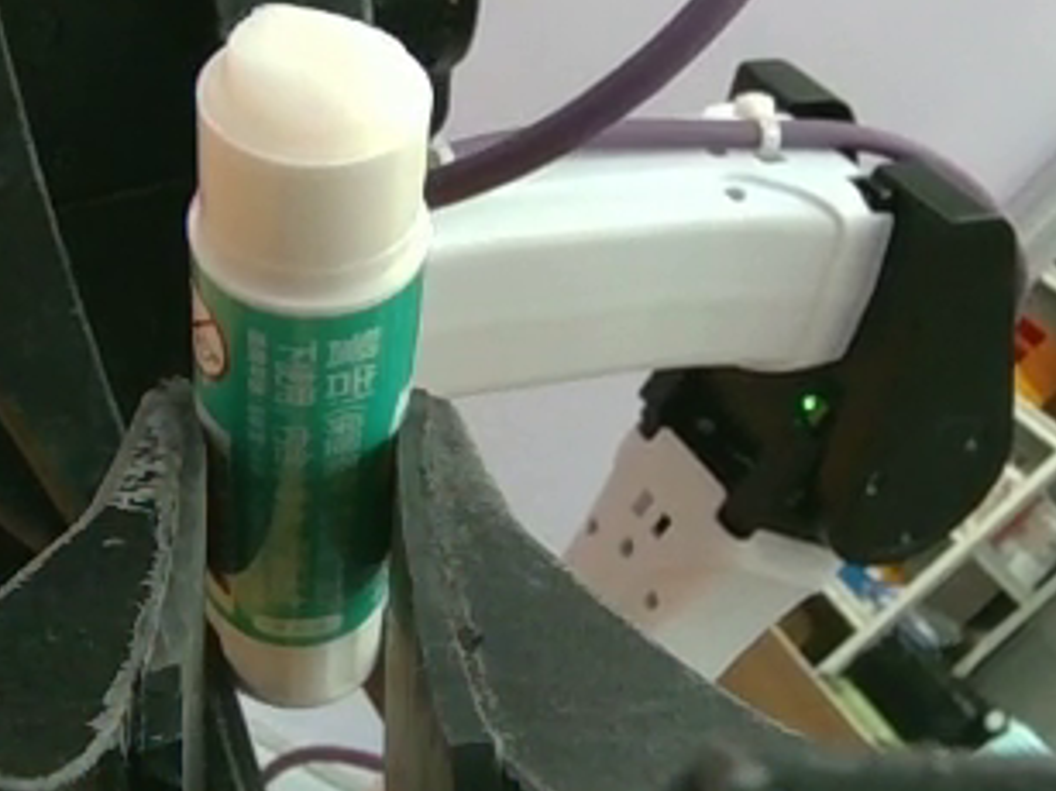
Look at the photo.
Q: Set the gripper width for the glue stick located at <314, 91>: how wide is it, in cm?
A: 1.8 centimeters
